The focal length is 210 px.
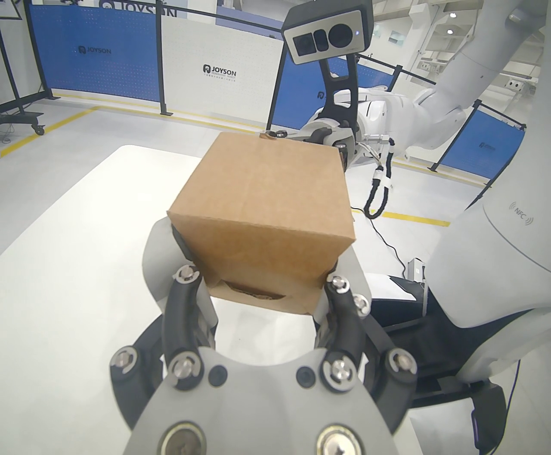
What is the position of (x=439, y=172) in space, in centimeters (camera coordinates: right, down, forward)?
(297.7, -98.8, 332.3)

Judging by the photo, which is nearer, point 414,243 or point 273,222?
point 273,222

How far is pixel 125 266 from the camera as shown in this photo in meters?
0.320

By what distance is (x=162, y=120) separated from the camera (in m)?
2.513

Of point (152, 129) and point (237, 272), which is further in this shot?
point (152, 129)

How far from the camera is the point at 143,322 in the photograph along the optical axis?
0.874 ft

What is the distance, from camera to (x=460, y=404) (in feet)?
1.541

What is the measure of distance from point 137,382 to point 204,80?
124.02 inches

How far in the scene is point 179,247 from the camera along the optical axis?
0.307 ft

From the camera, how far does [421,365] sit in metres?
0.568

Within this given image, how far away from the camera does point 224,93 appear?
101.38 inches

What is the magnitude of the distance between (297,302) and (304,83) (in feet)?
10.165

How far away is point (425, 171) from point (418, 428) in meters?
3.843

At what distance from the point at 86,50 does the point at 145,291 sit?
346.8 cm

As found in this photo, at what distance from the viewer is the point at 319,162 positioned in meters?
0.111

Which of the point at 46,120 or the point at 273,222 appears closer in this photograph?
the point at 273,222

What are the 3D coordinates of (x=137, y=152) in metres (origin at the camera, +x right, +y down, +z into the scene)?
(-0.365, -0.229, 0.586)

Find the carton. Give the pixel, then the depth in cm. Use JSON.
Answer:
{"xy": [262, 207], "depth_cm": 8.7}
